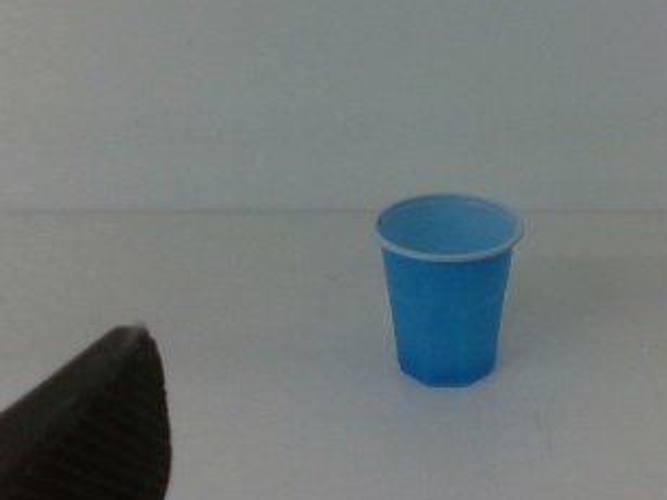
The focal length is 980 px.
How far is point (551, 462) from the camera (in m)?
0.426
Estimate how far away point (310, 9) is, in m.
0.623
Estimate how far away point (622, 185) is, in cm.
67.4
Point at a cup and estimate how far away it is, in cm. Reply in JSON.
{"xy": [445, 286], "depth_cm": 45.0}
